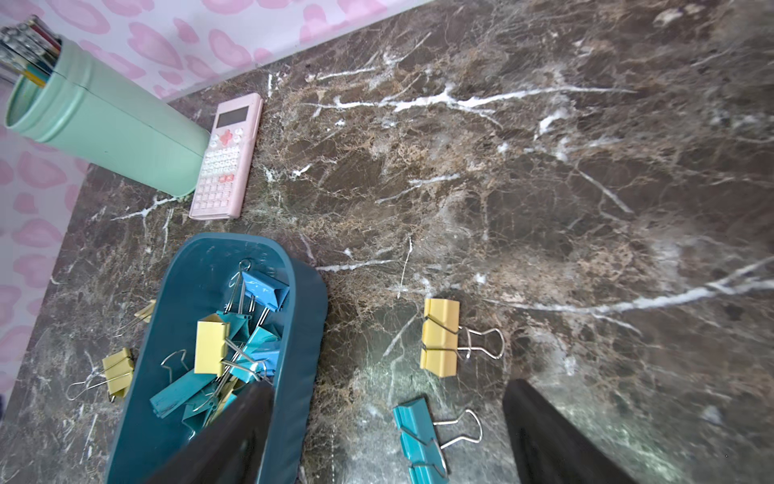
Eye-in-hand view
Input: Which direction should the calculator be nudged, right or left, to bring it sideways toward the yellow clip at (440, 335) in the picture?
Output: right
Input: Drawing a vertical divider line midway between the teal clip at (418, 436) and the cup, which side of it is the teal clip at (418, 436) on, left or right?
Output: right
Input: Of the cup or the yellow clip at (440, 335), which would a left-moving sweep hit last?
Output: the cup
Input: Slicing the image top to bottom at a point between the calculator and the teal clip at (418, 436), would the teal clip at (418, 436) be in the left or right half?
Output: right
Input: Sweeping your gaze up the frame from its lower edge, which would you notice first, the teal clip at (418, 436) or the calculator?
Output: the teal clip
